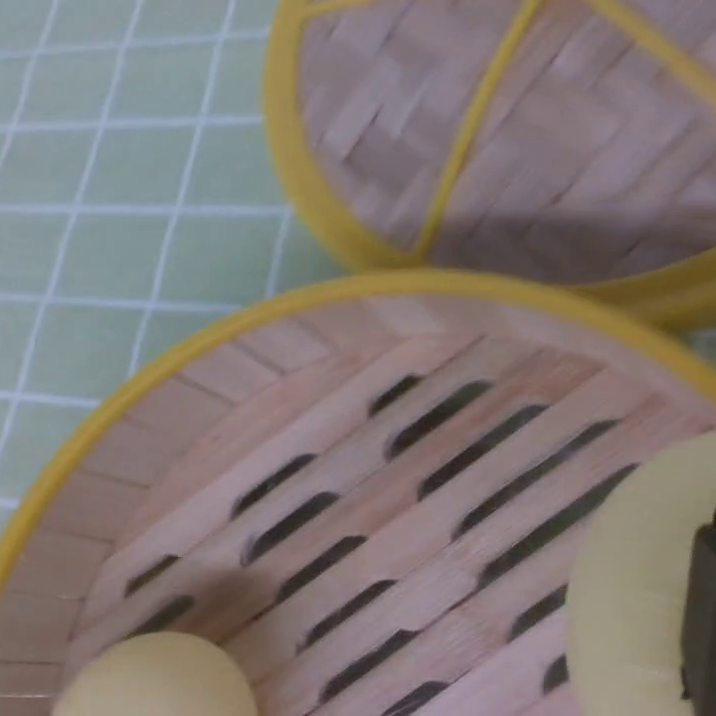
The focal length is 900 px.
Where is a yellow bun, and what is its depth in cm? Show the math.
Location: (166, 674)
Edges: (79, 674), (243, 674)
Size in the image = 243 - 79 = 164 px
Real size ≈ 4.2 cm
Distance = focal length × real size / size in the image = 900 × 4.2 / 164 = 23.0 cm
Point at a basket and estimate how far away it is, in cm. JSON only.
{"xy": [643, 152], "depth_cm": 26.4}
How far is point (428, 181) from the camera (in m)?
0.295
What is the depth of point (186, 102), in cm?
37.4
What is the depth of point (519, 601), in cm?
22.7
